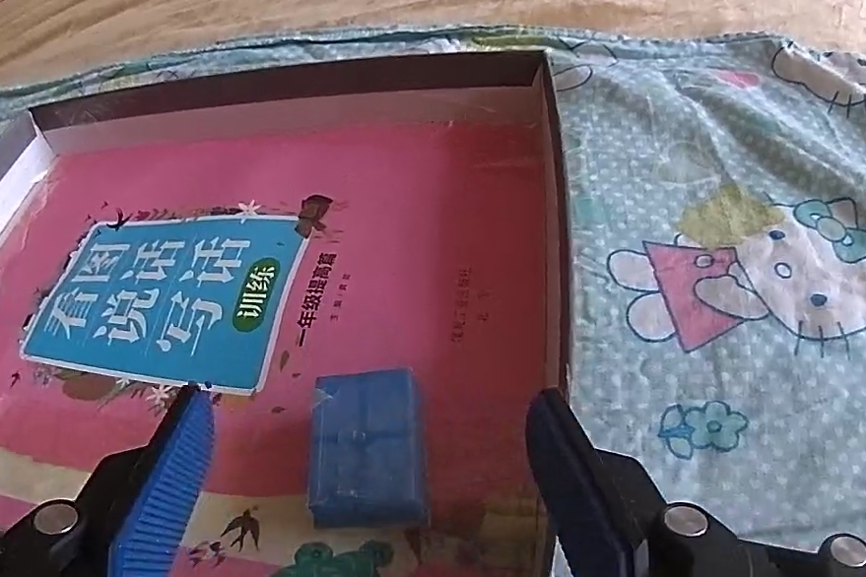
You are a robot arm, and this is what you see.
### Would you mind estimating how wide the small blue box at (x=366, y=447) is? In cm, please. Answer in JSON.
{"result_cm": 3.0}

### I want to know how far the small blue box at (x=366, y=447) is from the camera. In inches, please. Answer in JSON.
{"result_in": 6.0}

